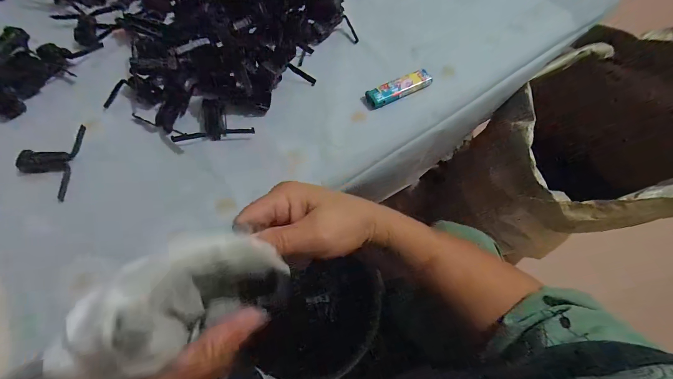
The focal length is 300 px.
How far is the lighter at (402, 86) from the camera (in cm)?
34.1
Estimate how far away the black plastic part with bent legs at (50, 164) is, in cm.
29.7
